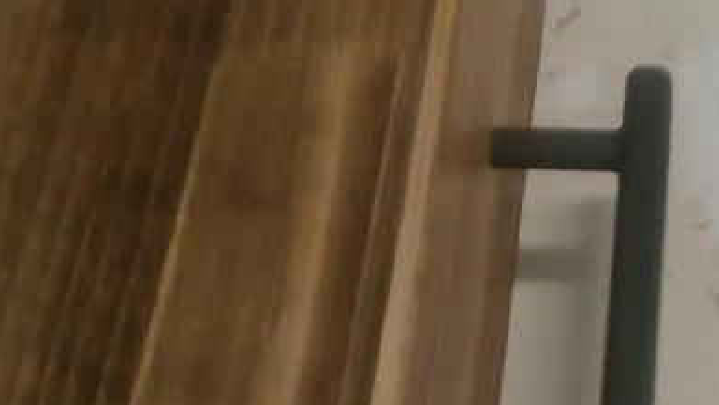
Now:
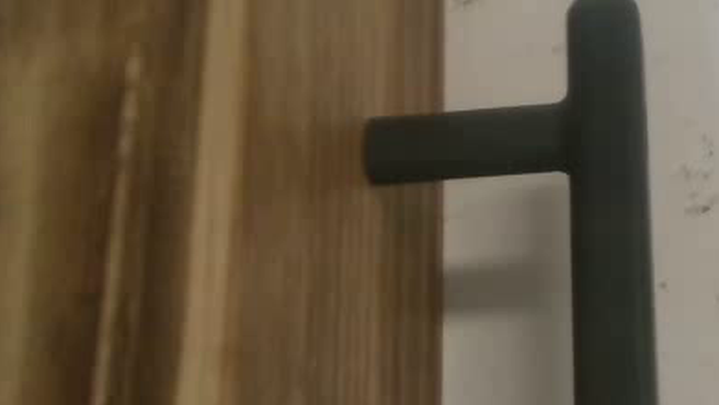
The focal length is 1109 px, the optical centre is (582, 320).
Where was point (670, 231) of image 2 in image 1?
[677, 239]
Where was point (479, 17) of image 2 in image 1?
[559, 86]
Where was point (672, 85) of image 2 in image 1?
[688, 144]
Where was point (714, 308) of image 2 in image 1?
[702, 292]
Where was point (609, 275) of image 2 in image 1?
[638, 234]
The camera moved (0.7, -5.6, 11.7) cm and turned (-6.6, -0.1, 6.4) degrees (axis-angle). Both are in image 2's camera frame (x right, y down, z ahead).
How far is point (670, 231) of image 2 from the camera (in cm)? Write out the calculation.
Match in image 1: (677, 239)
Lens distortion: small
Corrected for the turn = (677, 239) rotated by (6.6, 0.1, -6.4) degrees = (663, 99)
Disparity in y = 99 - 231 = -132 px
Pixels from centre = 99 - 320 = -221 px
Depth = (focal length * move down - pixels from centre * move ahead) / disparity = (1109 * (-5.6) - (-221) * 11.7) / (-132) = (-6210.4 - (-2585.7)) / (-132) = -3624.7 / (-132) = 27.5 cm
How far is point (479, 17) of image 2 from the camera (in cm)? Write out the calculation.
Match in image 1: (559, 86)
Lens distortion: small
Corrected for the turn = (559, 86) rotated by (6.6, 0.1, -6.4) degrees = (526, -47)
Disparity in y = -47 - 17 = -64 px
Pixels from centre = -47 - 320 = -367 px
Depth = (focal length * move down - pixels from centre * move ahead) / disparity = (1109 * (-5.6) - (-367) * 11.7) / (-64) = (-6210.4 - (-4293.9)) / (-64) = -1916.5 / (-64) = 29.9 cm
